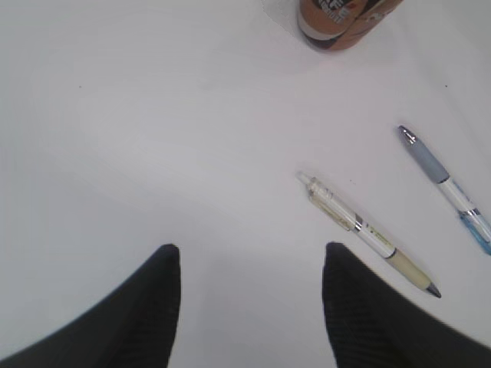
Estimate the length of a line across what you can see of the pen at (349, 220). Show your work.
Real span ~ 14.8 cm
Endpoints: (296, 175), (439, 298)
Span in pixels = sqrt((439 - 296)**2 + (298 - 175)**2) = 189 px
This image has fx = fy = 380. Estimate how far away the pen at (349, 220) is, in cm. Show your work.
Distance from the camera = focal length * real span / span in pixels = 380 * 14.8 / 189 = 29.8 cm
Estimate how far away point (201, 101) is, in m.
0.283
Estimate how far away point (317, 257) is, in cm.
29.0
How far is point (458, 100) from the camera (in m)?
0.318
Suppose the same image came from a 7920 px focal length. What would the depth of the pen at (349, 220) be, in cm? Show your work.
Distance from the camera = focal length * real span / span in pixels = 7920 * 14.8 / 189 = 620.2 cm
